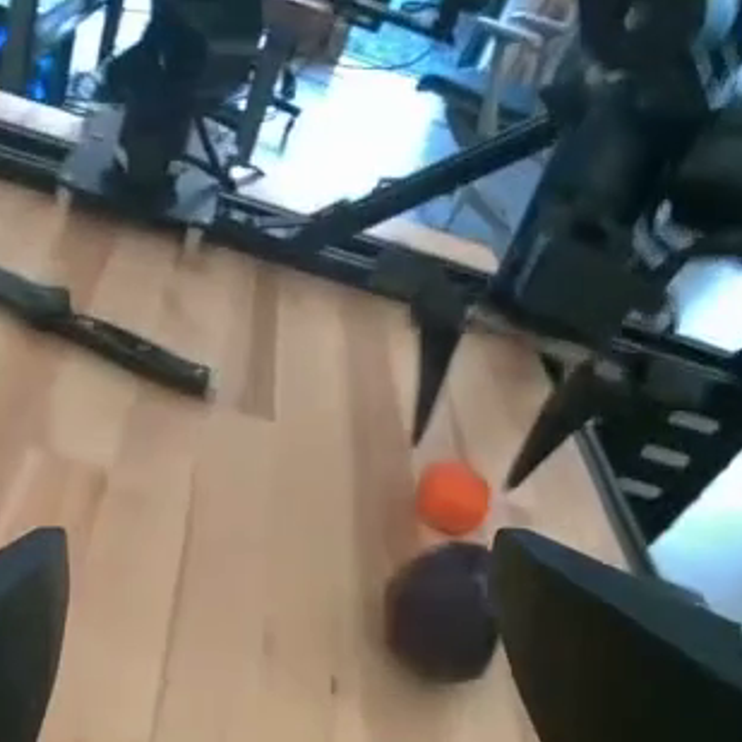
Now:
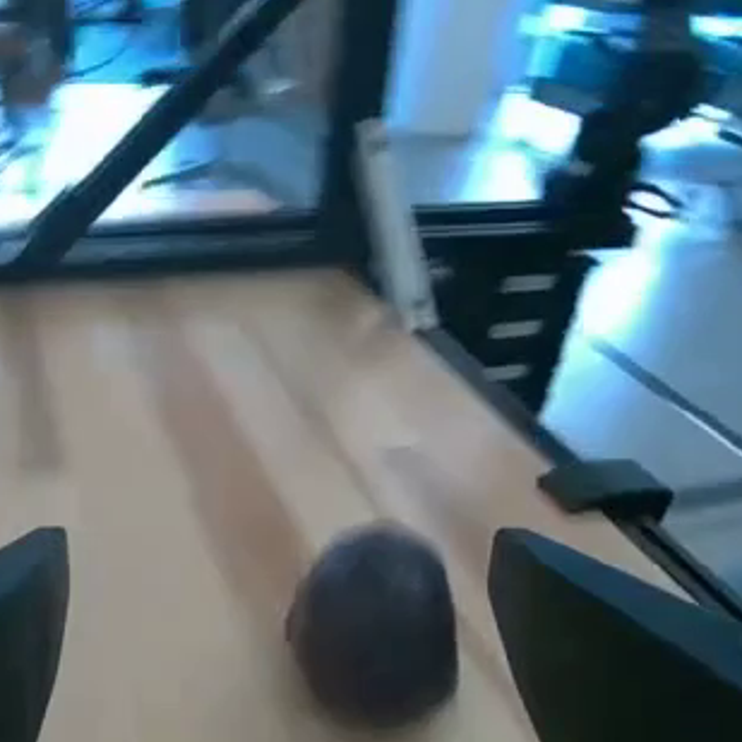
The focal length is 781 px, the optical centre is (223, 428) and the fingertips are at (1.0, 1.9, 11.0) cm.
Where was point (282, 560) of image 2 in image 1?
[399, 545]
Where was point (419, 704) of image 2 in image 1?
[456, 673]
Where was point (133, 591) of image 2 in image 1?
[290, 524]
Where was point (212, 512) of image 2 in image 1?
[362, 495]
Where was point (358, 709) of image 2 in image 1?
[413, 658]
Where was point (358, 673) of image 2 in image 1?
[426, 634]
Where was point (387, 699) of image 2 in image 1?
[433, 659]
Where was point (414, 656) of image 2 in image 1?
[467, 639]
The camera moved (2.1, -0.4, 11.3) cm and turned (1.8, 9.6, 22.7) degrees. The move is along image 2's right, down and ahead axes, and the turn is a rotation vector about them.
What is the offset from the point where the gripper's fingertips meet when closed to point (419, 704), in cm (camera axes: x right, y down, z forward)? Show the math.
Same point in image 1: (456, 673)
Lens distortion: small
Without the rotation = (456, 673) rotated by (-1.8, -9.6, -22.7) degrees = (401, 608)
Disparity in y = 608 - 704 = -96 px
Pixels from centre = 608 - 428 = 180 px
Depth = (focal length · move down - pixels from centre · move ahead) / disparity = (781 · (-0.4) - 180 · 11.3) / (-96) = (-312.4 - 2034) / (-96) = -2346.4 / (-96) = 24.4 cm
Right of the camera = (x - centre x) · depth / focal length = (419 - 223) · 24.4 / 781 = 6.1 cm
Down from the camera = (y - centre y) · depth / focal length = (704 - 428) · 24.4 / 781 = 8.6 cm
Offset = (right, down, depth) - fingertips = (6.1, 8.6, 24.4) - (1.0, 1.9, 11.0) = (5.1, 6.7, 13.4) cm
If I closed now, would that point be between the fingertips? no
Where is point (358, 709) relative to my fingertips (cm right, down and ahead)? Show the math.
Same point in image 1: (413, 658)
Lens distortion: small
Without the rotation = (413, 658) rotated by (-1.8, -9.6, -22.7) degrees = (359, 612)
Disparity in y = 612 - 709 = -97 px
Pixels from centre = 612 - 428 = 184 px
Depth = (focal length · move down - pixels from centre · move ahead) / disparity = (781 · (-0.4) - 184 · 11.3) / (-97) = (-312.4 - 2079.2) / (-97) = -2391.6 / (-97) = 24.7 cm
Right of the camera = (x - centre x) · depth / focal length = (358 - 223) · 24.7 / 781 = 4.3 cm
Down from the camera = (y - centre y) · depth / focal length = (709 - 428) · 24.7 / 781 = 8.9 cm
Offset = (right, down, depth) - fingertips = (4.3, 8.9, 24.7) - (1.0, 1.9, 11.0) = (3.3, 7.0, 13.7) cm
If I closed now, would that point be between the fingertips? no
